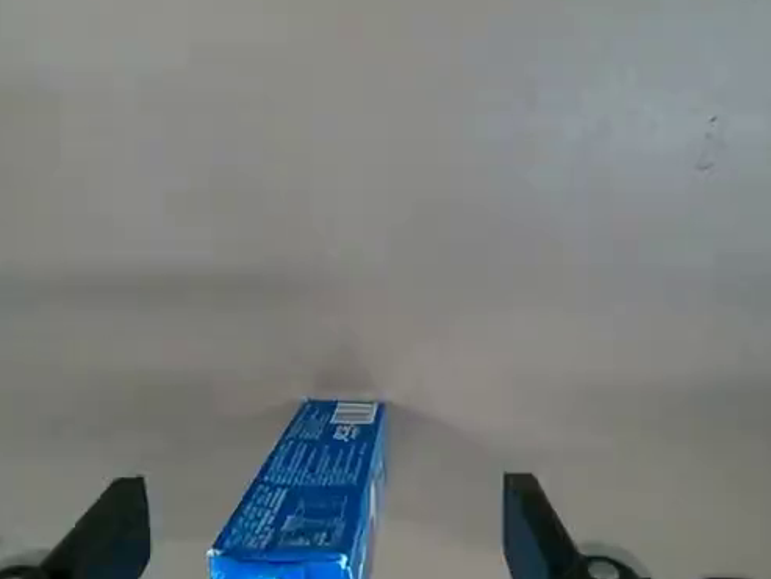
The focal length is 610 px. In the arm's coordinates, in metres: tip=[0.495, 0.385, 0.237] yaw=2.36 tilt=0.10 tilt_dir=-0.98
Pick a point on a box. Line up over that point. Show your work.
Box: at (291, 557)
Going straight down, the gripper lands at: (387, 319)
Gap right in the picture ≈ -0.024 m
Gap up in the picture ≈ -0.056 m
Picture right, in the arm's axes = (cos(yaw), sin(yaw)) = (cos(2.36), sin(2.36)) = (-0.710, 0.704)
Picture up, in the arm's axes = (-sin(yaw), cos(yaw)) = (-0.704, -0.710)
Move = gap right × picture right + gap up × picture up = -0.024 × (-0.710, 0.704) + (-0.056) × (-0.704, -0.710) = (0.056, 0.023) m
New position = tip + move = (0.495, 0.385) + (0.056, 0.023) = (0.551, 0.408) m
Length of the move = √(0.056² + 0.023²) = 0.061 m
Lined up before the move (within 0.02 m)? 0.061 ≥ 0.02, so no
